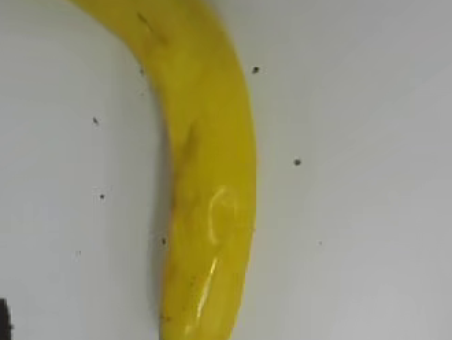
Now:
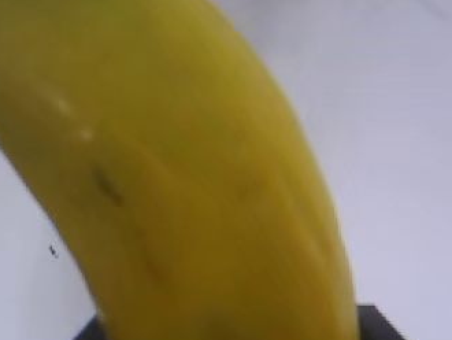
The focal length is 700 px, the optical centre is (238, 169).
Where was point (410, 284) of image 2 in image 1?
[442, 136]
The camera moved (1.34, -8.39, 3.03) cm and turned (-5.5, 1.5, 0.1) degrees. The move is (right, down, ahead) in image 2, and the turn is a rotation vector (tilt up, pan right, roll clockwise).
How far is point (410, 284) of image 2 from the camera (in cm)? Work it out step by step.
Same point in image 1: (442, 136)
Lens distortion: small
Corrected for the turn = (442, 136) rotated by (5.5, -1.5, -0.1) degrees = (424, 68)
Parallax in y = 68 - 284 = -216 px
Pixels from centre = 68 - 169 = -101 px
Depth = (focal length · move down - pixels from centre · move ahead) / parallax = (700 · (-8.39) - (-101) · 3.03) / (-216) = (-5873 - (-306.03)) / (-216) = -5566.97 / (-216) = 25.8 cm
